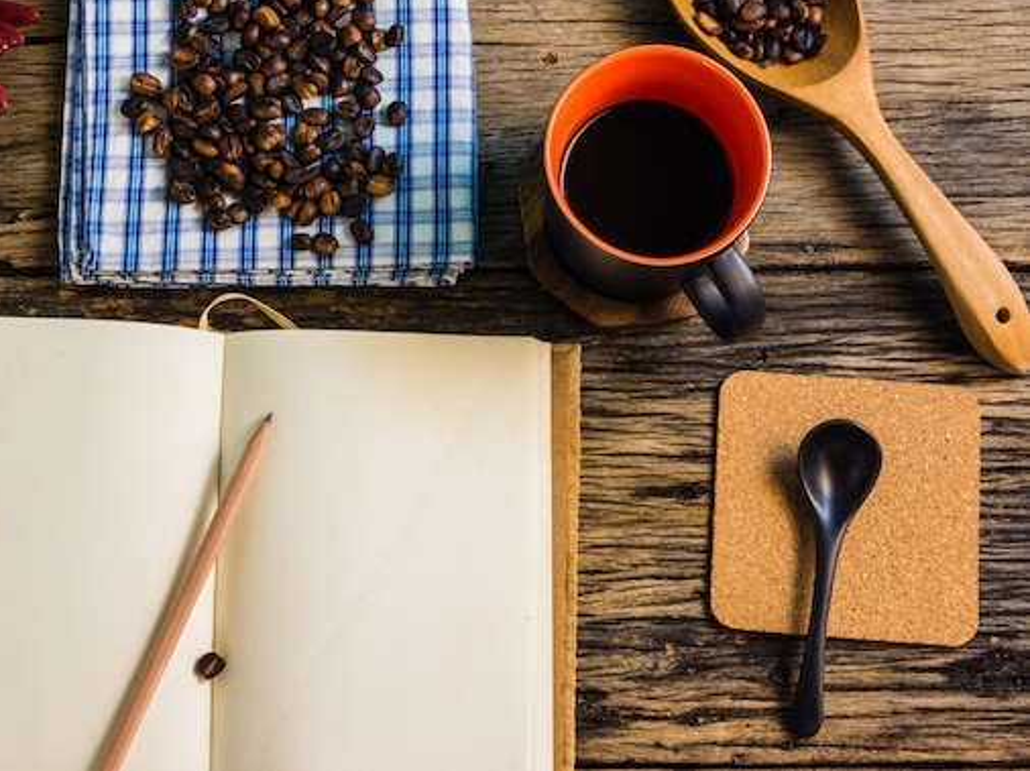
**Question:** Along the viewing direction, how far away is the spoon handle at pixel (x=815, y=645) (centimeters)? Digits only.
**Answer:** 69

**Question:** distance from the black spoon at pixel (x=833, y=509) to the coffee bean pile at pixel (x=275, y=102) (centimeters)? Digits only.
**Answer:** 26

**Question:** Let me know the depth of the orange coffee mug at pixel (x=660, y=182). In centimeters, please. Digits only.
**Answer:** 67

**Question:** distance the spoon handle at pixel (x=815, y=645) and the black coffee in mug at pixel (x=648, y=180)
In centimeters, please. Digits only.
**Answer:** 18

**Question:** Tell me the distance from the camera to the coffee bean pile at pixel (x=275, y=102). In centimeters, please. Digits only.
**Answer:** 70

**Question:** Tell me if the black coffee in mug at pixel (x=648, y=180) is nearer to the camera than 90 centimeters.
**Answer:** yes

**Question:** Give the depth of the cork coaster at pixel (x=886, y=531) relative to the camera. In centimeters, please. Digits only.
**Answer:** 71

